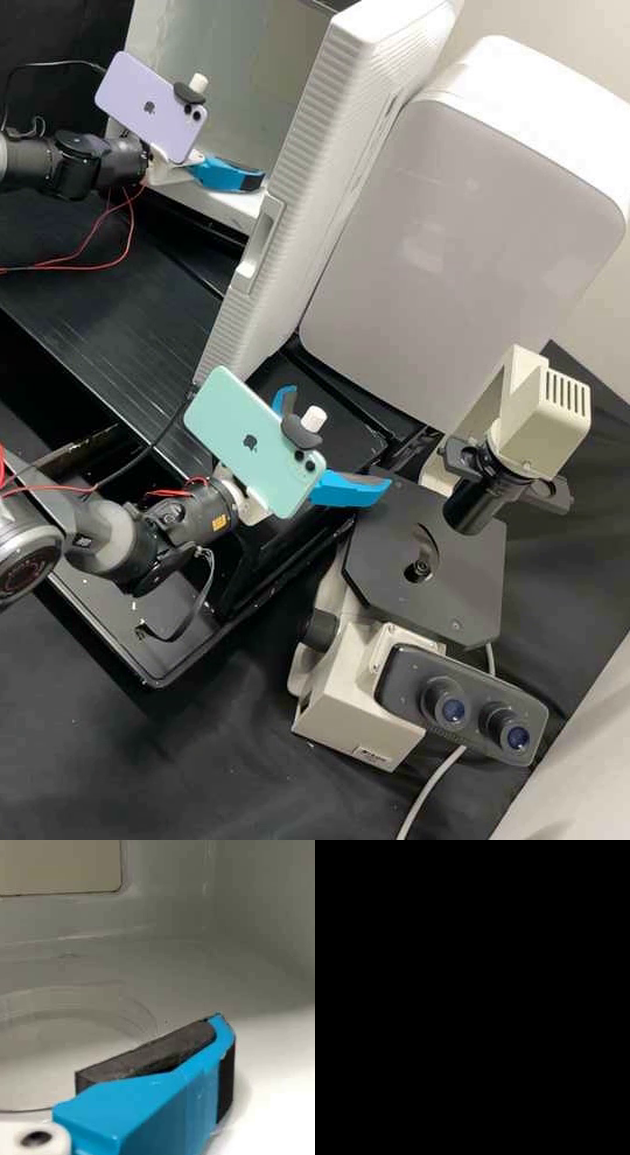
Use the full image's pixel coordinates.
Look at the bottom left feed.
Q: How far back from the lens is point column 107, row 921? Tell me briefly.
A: Approximately 0.368 meters.
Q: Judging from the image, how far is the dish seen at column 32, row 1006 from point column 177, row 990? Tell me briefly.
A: Somewhere around 0.092 meters.
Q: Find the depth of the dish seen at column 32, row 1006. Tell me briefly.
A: About 0.231 meters.
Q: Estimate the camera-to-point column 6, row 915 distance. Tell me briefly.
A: 0.341 meters or so.
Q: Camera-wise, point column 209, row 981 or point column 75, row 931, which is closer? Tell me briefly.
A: The closer one is point column 209, row 981.
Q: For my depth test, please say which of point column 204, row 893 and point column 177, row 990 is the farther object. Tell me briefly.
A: Point column 204, row 893.
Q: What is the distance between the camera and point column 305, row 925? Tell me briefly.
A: Looks like 0.270 meters.
